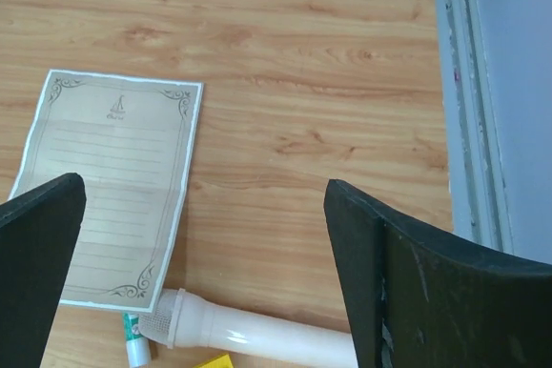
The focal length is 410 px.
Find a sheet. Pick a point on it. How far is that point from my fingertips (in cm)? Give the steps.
Where the fingertips would meet: at (202, 186), depth ≈ 14.9 cm
Sheet: at (112, 132), depth ≈ 46.0 cm
Ahead = object depth - fingertip depth = 46.0 - 14.9 = 31.1 cm
Right of the fingertips ≈ -11.4 cm
Down from the fingertips ≈ -2.3 cm
Straight-line distance = √(ahead² + right² + down²) = √(31.1² + (-11.4)² + (-2.3)²) = 33.2 cm
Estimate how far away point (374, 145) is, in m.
0.443
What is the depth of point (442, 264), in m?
0.070
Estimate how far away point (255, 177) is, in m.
0.434
